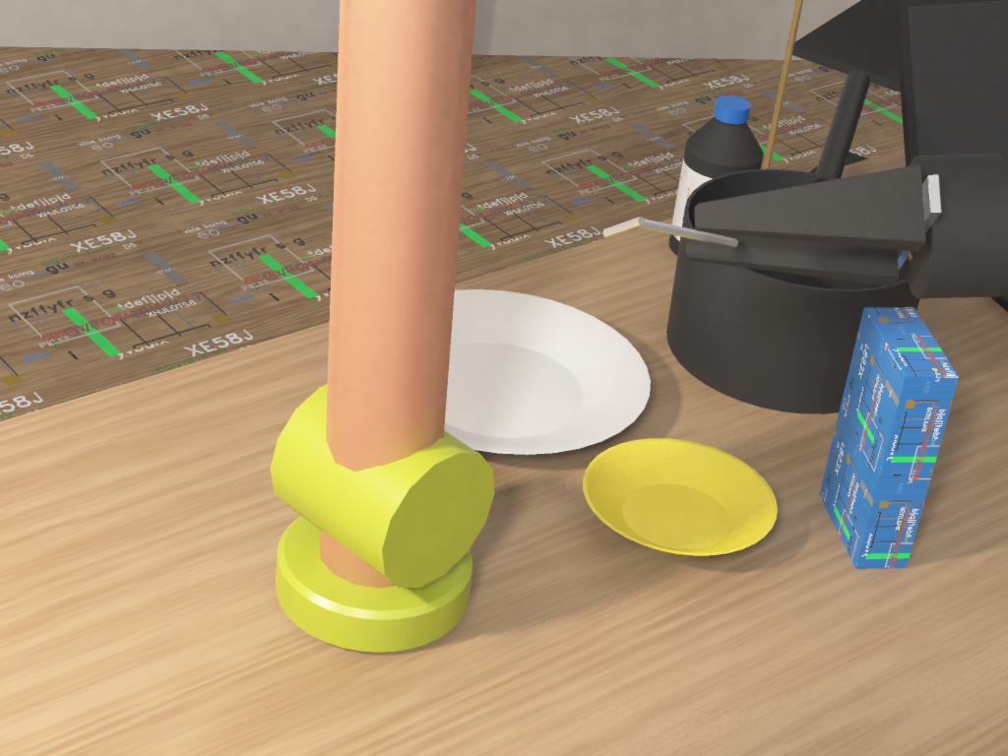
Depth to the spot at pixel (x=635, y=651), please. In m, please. Depth: 1.33m.
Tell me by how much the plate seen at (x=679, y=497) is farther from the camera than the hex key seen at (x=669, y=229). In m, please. Close to 0.34m.
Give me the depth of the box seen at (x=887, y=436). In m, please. I'd estimate 1.37m.
